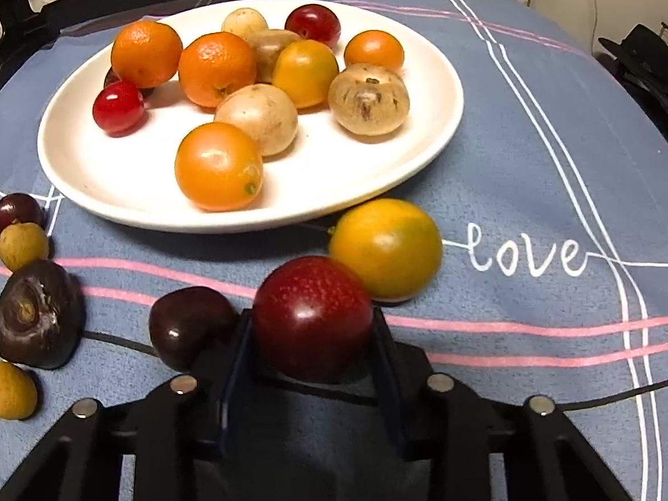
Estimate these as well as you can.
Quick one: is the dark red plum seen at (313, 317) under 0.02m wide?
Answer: no
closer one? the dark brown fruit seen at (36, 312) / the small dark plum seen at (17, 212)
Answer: The nearer one is the dark brown fruit.
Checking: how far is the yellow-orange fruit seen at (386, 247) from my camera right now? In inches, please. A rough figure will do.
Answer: The depth is 4in.
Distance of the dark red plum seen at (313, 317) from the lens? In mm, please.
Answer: Approximately 96mm.
